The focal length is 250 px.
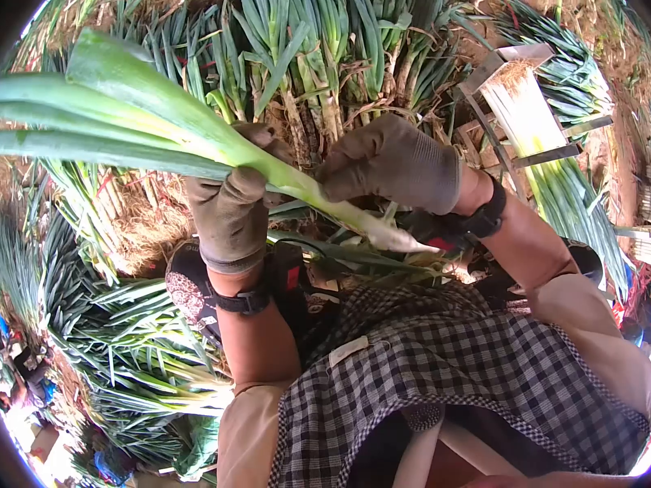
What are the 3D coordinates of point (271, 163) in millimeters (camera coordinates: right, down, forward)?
(-36, -54, 159)

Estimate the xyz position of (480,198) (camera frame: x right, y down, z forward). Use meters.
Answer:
(0.134, -0.040, 0.183)

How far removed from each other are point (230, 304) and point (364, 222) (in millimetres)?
166

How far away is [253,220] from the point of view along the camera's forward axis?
203mm

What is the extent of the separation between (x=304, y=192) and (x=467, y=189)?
13.4 centimetres

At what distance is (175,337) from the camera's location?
75.8cm

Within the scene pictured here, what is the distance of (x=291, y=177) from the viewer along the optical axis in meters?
0.174

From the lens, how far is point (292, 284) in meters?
0.292

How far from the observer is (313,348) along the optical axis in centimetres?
36.3

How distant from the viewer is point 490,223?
0.651ft

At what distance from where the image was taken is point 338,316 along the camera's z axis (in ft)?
1.289

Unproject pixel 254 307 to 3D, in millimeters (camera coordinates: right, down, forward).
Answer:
(-75, 66, 251)

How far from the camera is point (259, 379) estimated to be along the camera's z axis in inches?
12.37

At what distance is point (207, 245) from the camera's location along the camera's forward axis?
0.633 ft
